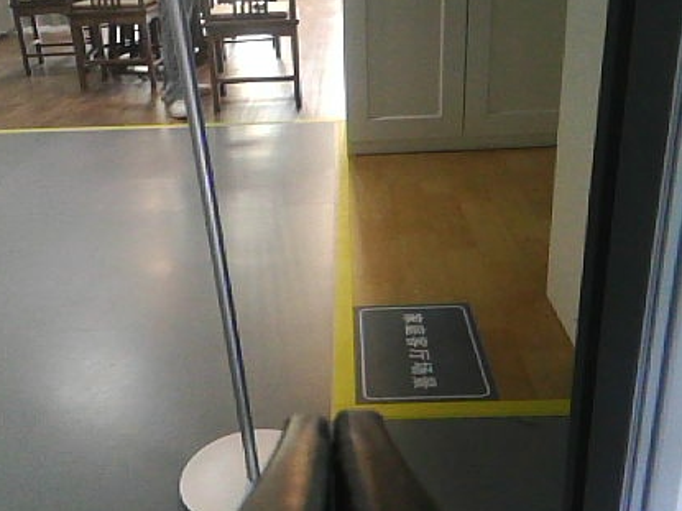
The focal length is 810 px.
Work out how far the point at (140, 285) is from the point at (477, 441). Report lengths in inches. roughly 44.8 in
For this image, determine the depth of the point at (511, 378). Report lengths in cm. Estimated at 180.9 cm.
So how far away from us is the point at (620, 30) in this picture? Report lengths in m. It's 0.613 m away.
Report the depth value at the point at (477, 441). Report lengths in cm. 160.7 cm or so.
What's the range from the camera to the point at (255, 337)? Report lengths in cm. I'd estimate 202.4 cm.
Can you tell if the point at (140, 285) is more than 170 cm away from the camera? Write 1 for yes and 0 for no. 1
